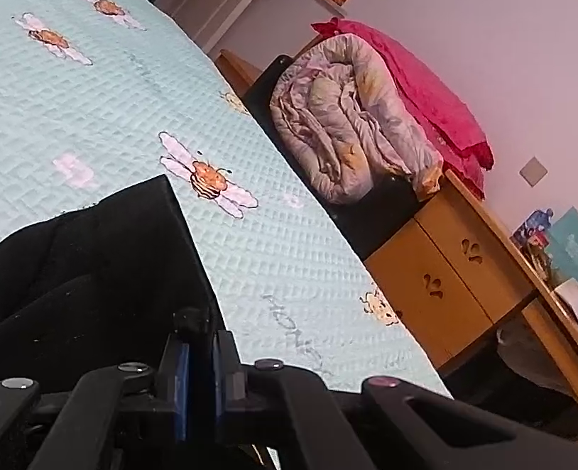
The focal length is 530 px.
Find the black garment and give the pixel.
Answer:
(81, 280)

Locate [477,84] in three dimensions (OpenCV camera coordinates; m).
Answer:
(0.813, -0.615, 2.072)

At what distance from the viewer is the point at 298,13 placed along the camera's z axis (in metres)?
2.583

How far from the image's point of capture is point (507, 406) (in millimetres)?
1530

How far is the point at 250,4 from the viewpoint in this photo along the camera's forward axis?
263.5 cm

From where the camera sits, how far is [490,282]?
144.7 cm

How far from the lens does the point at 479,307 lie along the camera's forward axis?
1.454m

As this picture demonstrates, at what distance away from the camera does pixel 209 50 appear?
2.511 meters

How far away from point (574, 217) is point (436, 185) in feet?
2.363

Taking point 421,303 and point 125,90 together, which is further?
point 421,303

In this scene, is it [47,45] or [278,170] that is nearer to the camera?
[47,45]

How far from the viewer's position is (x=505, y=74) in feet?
6.596

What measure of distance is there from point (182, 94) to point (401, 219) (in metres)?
0.841

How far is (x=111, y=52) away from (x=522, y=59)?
68.72 inches

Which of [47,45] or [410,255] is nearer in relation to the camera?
[47,45]

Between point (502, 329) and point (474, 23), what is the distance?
1.362 metres

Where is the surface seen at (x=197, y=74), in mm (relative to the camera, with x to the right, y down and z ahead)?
(-207, -375, 1180)

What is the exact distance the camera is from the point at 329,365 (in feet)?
2.219
